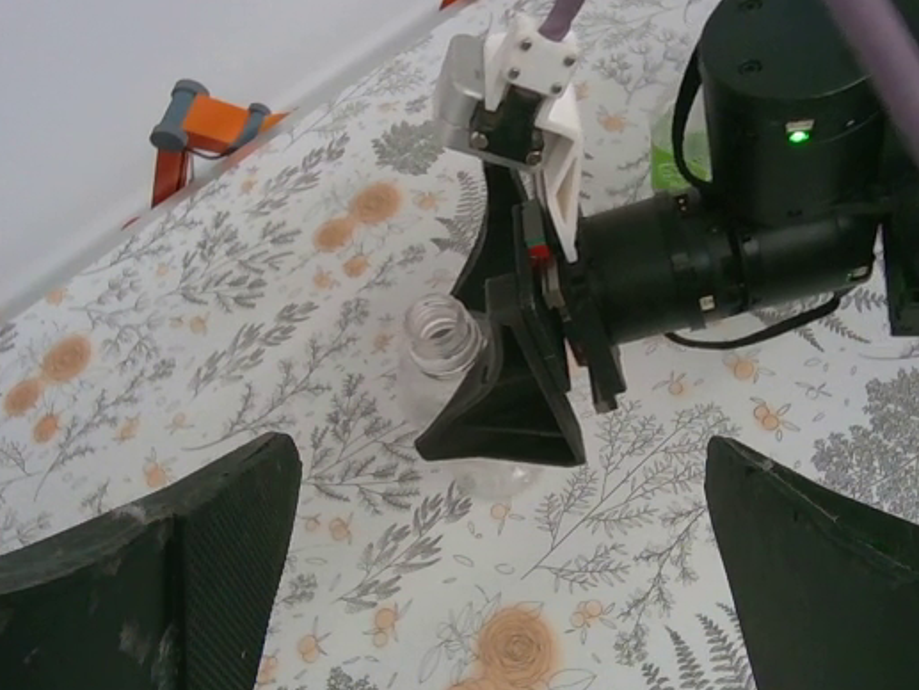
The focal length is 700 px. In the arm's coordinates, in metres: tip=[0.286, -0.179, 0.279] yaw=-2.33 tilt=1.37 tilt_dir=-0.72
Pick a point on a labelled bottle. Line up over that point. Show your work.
Labelled bottle: pixel (441, 342)
Spot straight below the gripper: (591, 624)
Gap right in the image: about -0.049 m
Gap up in the image: about 0.098 m
Image right, in the arm's axes = (cos(yaw), sin(yaw)) = (cos(-2.33), sin(-2.33)) = (-0.688, -0.725)
Image up, in the arm's axes = (-sin(yaw), cos(yaw)) = (0.725, -0.688)
Move = gap right * image right + gap up * image up = -0.049 * (-0.688, -0.725) + 0.098 * (0.725, -0.688) = (0.105, -0.032) m
Goal = tip + move = (0.286, -0.179) + (0.105, -0.032) = (0.391, -0.211) m
Length of the move = sqrt(0.105^2 + (-0.032)^2) = 0.110 m
Lined up before the move (within 0.02 m)? 0.110 >= 0.02, so no
